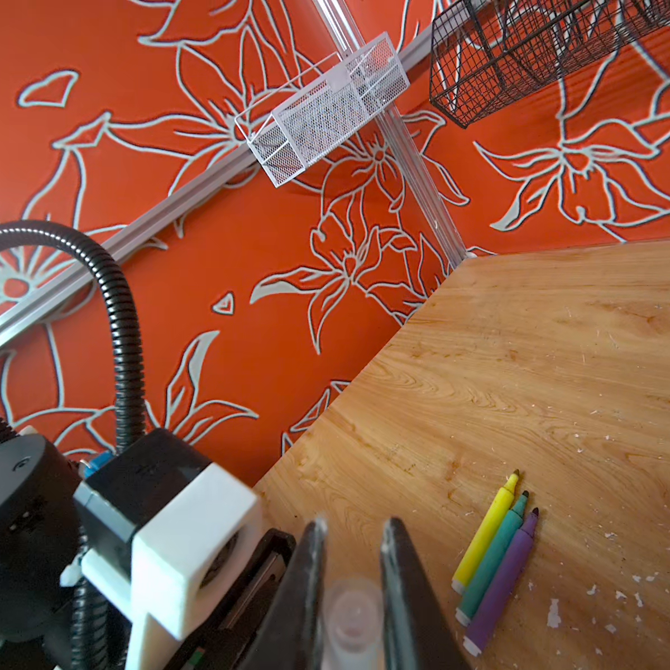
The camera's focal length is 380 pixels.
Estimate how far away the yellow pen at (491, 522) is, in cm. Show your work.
Actual size ≈ 12.1 cm
Opposite edges: (455, 590), (518, 472)
Size in pixels = √((518 - 455)² + (590 - 472)²) = 134 px
Distance from the camera = focal length · actual size / size in pixels = 380 · 12.1 / 134 = 34.3 cm
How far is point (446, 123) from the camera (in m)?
0.71
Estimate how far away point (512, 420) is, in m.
0.45
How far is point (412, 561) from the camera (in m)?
0.07
